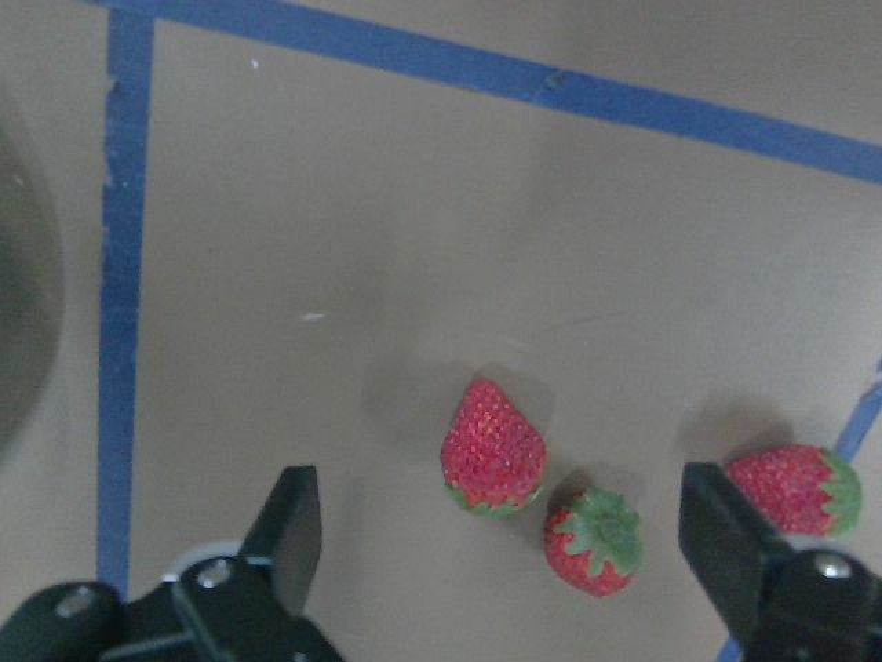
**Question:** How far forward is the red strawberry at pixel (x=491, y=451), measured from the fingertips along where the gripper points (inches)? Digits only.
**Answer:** 0.8

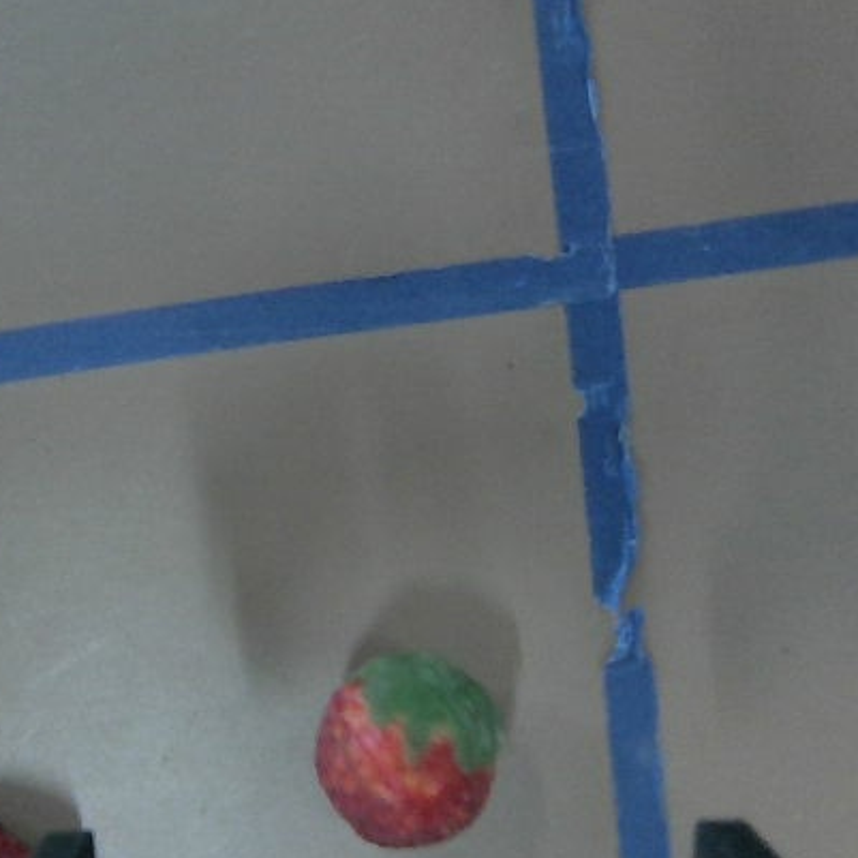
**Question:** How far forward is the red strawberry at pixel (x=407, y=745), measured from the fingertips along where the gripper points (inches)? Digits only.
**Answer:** 0.6

